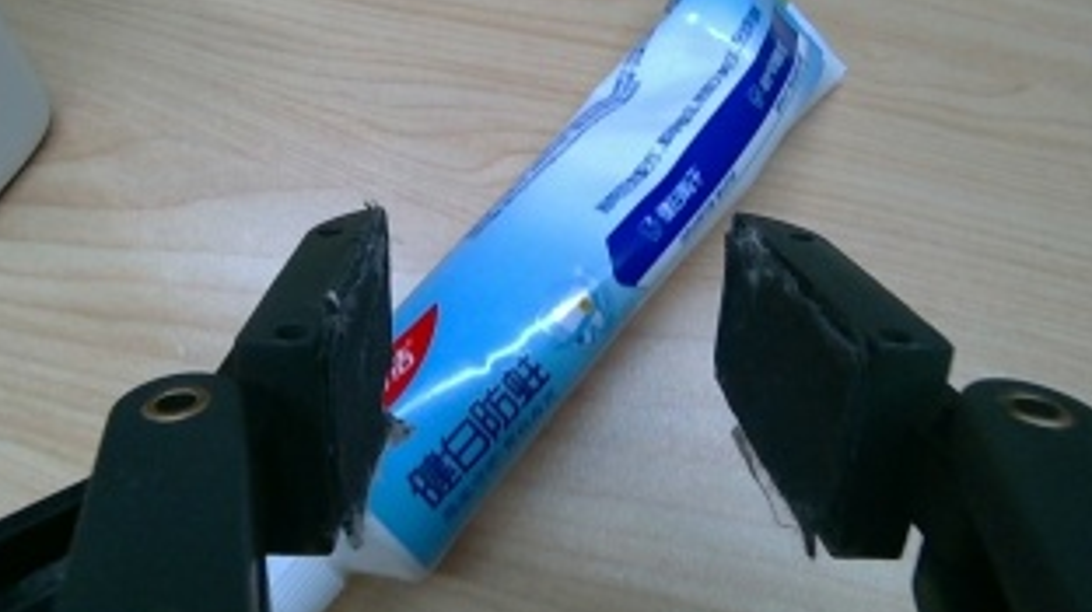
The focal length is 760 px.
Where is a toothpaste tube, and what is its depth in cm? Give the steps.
Position in the image: (614, 229)
Edges: (459, 243), (595, 358)
Size in pixels = √((595 − 459)² + (358 − 243)²) = 178 px
True size ≈ 3.8 cm
Distance = focal length × true size / size in pixels = 760 × 3.8 / 178 = 16.2 cm
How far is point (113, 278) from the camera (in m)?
0.188
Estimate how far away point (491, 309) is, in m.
0.144
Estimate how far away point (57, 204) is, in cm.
19.9
